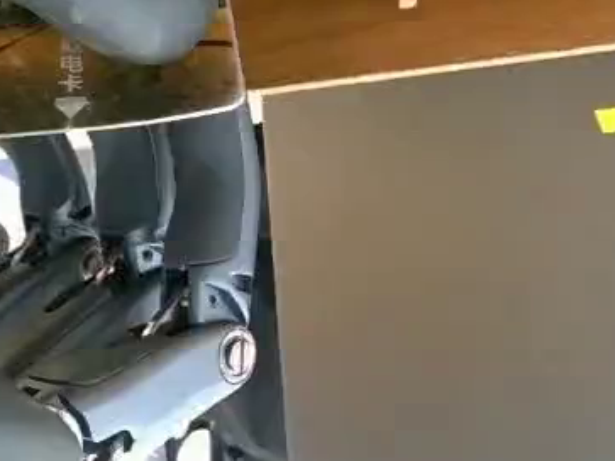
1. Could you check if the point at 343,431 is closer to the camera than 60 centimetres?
yes
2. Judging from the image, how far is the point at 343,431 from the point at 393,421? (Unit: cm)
1.8 centimetres
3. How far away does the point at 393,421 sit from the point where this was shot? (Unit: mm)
269 millimetres
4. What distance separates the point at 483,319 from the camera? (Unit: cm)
28.5 centimetres
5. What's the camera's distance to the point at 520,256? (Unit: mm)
296 millimetres
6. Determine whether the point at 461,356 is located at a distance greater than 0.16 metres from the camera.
yes
